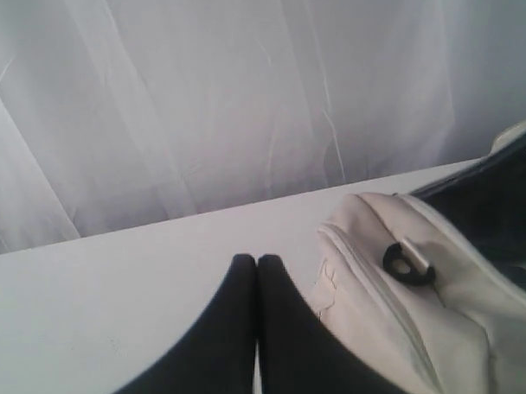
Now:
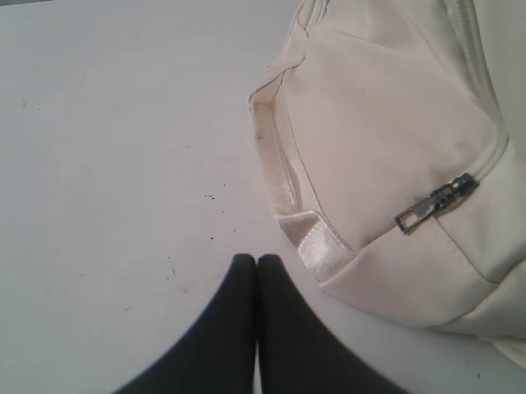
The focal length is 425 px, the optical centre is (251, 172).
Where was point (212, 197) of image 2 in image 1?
out of view
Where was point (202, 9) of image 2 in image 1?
[241, 233]
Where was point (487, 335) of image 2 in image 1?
out of view
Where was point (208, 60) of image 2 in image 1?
hidden
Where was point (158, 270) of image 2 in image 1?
out of view
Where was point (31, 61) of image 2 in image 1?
[111, 302]
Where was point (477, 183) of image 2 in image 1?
out of view
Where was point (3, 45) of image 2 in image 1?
[87, 285]
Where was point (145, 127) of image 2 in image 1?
hidden
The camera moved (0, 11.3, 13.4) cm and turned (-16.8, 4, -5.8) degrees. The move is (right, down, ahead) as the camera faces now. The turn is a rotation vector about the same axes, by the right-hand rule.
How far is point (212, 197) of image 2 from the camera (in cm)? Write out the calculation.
In image 1: out of view, so can't triangulate
Depth by eye ≈ 32.2 cm
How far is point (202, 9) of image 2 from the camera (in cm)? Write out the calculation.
In image 1: (241, 233)
Lens distortion: small
With the camera's turn undone = (241, 233) rotated by (16.8, -4, 5.8) degrees = (211, 105)
Shift in y = 105 - 9 = 96 px
Pixels from centre = 105 - 172 = -67 px
Depth = (focal length * move down - pixels from centre * move ahead) / shift = (425 * 11.3 - (-67) * 13.4) / 96 = (4802.5 - (-897.8)) / 96 = 5700.3 / 96 = 59.4 cm
